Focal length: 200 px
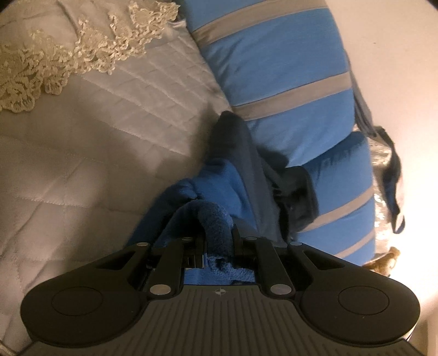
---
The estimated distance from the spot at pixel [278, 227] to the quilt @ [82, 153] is 44.2 cm.
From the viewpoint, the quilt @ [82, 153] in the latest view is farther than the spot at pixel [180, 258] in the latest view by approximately 7.5 cm.
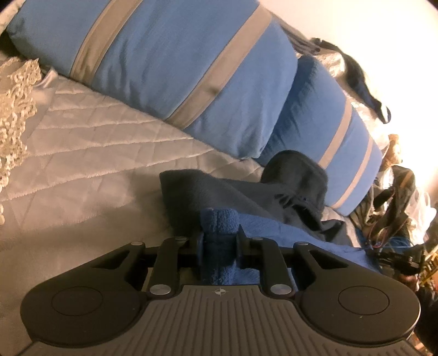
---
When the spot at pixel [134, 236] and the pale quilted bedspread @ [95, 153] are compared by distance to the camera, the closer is the spot at pixel [134, 236].
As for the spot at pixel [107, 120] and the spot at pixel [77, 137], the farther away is the spot at pixel [107, 120].
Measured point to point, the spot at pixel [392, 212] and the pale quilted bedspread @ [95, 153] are 107.4 cm apart.
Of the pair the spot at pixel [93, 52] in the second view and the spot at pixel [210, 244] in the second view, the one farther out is the spot at pixel [93, 52] in the second view.
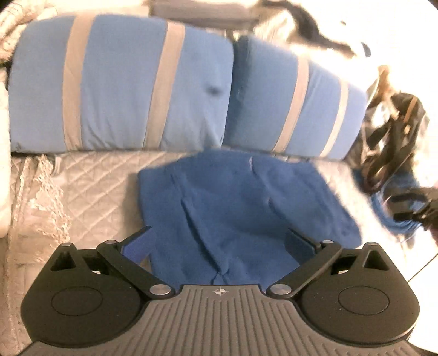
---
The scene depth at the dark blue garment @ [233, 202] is 42.5 cm.
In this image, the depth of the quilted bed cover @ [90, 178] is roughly 40.0 cm.
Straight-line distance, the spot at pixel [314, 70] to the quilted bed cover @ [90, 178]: 69.3 cm.
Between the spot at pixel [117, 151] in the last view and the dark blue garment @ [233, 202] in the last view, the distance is 31.3 cm.
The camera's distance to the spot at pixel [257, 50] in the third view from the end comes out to 33.3 cm.
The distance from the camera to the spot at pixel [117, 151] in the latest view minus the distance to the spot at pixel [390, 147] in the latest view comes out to -20.3 cm.
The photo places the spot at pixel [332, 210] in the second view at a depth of 67.2 cm.
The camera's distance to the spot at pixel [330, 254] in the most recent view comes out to 8.0 cm.
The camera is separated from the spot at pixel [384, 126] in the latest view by 65.8 cm.
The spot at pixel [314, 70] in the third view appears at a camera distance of 51.7 cm.
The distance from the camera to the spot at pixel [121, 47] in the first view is 20.3 cm.
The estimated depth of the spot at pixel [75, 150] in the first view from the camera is 14.8 cm.
